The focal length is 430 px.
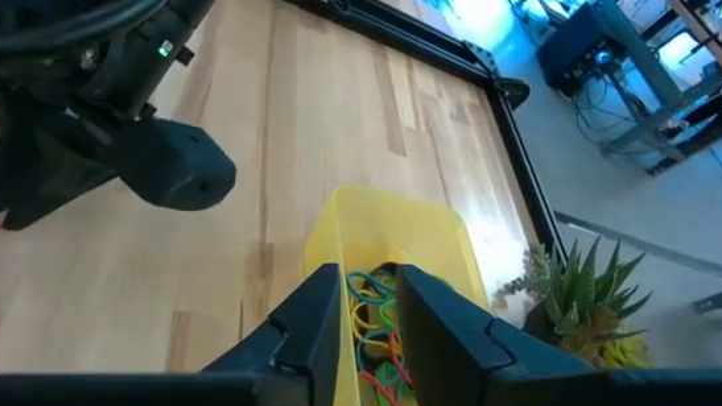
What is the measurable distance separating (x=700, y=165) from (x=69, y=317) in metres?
4.96

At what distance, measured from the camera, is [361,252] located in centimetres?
37.0

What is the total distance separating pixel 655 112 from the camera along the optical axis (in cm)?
295.3

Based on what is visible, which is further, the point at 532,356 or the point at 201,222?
the point at 201,222

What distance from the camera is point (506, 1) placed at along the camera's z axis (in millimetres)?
3994

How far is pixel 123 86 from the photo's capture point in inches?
8.92

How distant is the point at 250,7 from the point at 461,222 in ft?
1.13

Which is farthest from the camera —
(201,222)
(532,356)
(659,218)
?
(659,218)

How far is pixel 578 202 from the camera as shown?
2.53 meters

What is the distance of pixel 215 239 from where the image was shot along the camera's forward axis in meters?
0.31

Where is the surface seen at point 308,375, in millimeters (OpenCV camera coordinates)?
(-7, 23, 55)

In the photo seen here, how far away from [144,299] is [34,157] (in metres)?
0.10

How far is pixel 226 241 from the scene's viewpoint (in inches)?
12.37

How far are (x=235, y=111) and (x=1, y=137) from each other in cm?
19.0

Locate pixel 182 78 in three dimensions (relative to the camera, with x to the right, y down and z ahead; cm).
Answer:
(-16.0, -11.2, 37.9)

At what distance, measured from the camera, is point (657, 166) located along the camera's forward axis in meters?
3.29

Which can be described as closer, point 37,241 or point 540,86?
point 37,241

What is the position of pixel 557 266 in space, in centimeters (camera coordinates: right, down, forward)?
(17.3, 5.7, 38.7)

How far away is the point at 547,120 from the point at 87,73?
3093 millimetres

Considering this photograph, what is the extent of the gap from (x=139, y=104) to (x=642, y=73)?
3.59 m

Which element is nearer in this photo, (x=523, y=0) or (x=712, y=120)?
(x=712, y=120)

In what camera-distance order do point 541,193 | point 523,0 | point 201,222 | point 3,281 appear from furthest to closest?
point 523,0 > point 541,193 > point 201,222 > point 3,281

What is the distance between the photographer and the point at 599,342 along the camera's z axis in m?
0.33
